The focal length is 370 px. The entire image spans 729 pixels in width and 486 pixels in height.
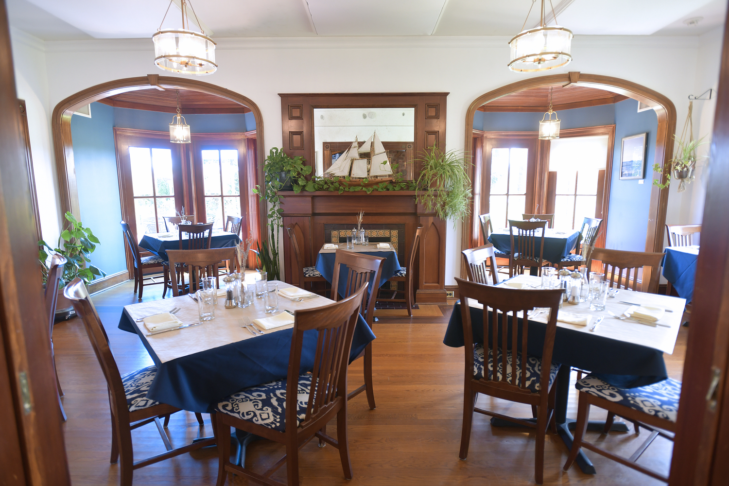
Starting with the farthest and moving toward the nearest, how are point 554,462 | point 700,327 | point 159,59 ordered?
point 159,59
point 554,462
point 700,327

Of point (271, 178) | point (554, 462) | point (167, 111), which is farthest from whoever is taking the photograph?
point (167, 111)

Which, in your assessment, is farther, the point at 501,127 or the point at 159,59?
the point at 501,127

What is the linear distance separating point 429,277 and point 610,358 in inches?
118

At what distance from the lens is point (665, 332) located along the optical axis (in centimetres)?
181

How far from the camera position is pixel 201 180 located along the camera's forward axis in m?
6.61

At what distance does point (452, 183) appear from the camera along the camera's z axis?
440 centimetres

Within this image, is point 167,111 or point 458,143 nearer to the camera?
point 458,143

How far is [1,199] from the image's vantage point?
0.49 m

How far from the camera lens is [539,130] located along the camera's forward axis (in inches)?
247

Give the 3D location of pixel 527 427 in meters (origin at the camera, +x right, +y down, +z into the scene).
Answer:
(0.97, 1.09, 2.21)

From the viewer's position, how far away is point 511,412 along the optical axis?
8.07ft

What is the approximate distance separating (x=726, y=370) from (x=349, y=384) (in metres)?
2.56

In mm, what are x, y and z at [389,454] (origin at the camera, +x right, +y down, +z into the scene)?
(137, 1182, 2090)

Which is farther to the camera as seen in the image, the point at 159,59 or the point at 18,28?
the point at 18,28

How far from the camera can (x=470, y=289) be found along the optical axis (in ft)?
6.07

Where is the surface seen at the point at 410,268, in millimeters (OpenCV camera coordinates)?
(510, 275, 4105)

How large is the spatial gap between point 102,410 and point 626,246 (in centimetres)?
674

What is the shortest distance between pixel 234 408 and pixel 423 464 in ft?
3.48

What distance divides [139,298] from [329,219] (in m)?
2.64

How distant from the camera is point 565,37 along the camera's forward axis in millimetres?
2494

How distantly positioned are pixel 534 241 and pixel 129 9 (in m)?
5.12

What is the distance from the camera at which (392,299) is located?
415 cm
